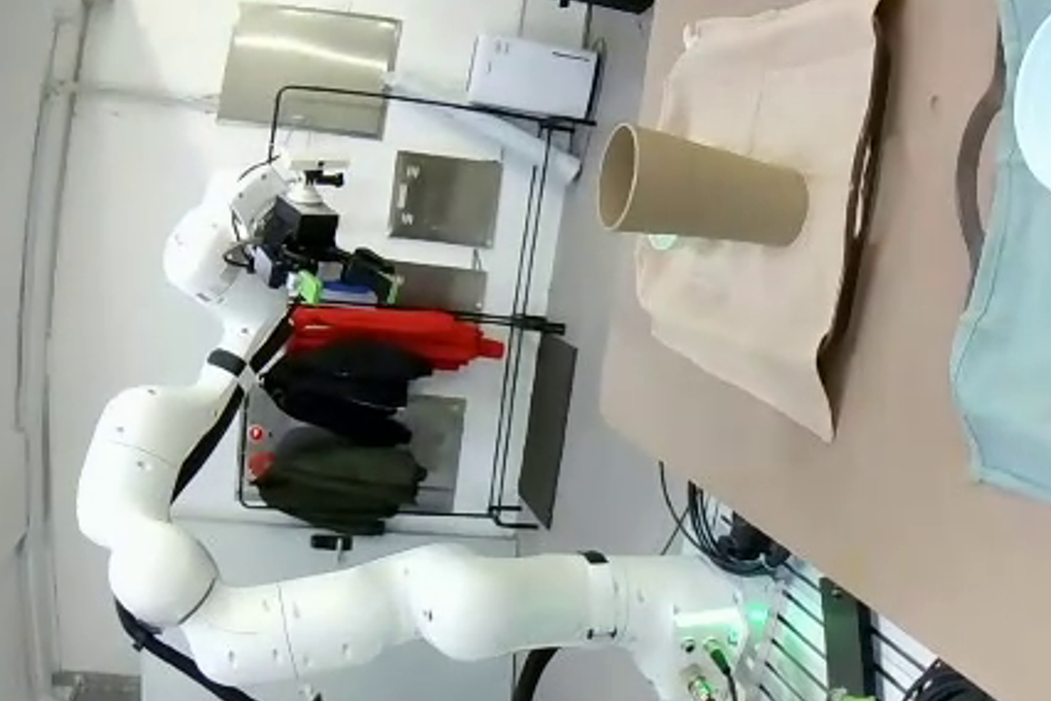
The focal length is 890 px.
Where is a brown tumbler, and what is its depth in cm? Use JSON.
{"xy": [664, 183], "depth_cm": 64.2}
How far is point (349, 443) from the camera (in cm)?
415.2
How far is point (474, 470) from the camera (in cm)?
446.3
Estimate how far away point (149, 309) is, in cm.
386.5
